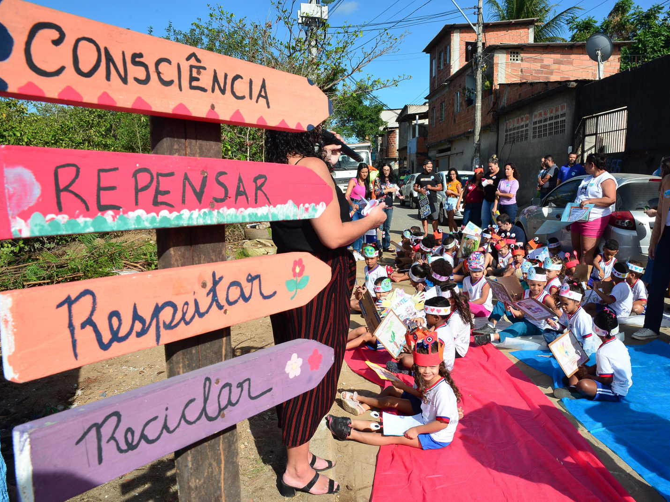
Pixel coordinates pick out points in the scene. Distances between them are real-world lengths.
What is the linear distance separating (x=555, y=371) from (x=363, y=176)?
16.0ft

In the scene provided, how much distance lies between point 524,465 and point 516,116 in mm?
15506

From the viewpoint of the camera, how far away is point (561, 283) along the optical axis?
4.88 metres

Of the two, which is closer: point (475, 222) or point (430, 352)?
point (430, 352)

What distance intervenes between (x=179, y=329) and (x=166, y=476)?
1.66m

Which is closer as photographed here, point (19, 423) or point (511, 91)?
point (19, 423)

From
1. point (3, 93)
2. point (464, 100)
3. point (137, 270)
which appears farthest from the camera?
point (464, 100)

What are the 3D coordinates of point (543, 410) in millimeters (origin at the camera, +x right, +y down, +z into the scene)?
(1577, 1203, 3271)

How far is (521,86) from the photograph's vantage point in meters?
15.4

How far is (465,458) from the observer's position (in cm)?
276

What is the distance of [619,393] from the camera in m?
3.33

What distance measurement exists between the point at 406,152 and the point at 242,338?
3398cm

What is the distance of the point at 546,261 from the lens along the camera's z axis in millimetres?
5128

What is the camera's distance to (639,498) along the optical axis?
2393mm

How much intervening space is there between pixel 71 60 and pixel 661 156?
10912mm

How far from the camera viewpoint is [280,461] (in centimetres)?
256

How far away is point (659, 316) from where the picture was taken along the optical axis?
4.34m

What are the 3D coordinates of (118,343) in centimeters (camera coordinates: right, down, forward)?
(-55, 24, 111)

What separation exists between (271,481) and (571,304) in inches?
115

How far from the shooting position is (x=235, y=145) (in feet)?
27.2

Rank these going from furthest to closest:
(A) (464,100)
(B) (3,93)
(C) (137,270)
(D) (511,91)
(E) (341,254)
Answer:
(A) (464,100), (D) (511,91), (C) (137,270), (E) (341,254), (B) (3,93)

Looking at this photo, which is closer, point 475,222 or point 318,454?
point 318,454

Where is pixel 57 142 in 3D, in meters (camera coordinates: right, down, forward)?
(-4.35, -1.70, 6.84)
